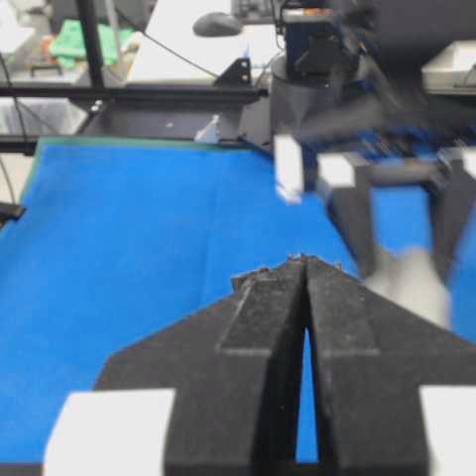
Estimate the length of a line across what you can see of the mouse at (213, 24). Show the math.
True span: about 9.1 cm
Opposite edges: (194, 24), (241, 24)
Span in the image = 241 - 194 = 47 px
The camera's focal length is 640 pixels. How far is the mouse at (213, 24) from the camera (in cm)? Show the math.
Depth = focal length * true span / span in the image = 640 * 9.1 / 47 = 123.9 cm
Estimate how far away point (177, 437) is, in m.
0.066
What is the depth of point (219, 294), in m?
0.571
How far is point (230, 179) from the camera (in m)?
0.728
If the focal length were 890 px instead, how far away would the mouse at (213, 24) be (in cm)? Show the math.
Depth = focal length * true span / span in the image = 890 * 9.1 / 47 = 172.3 cm
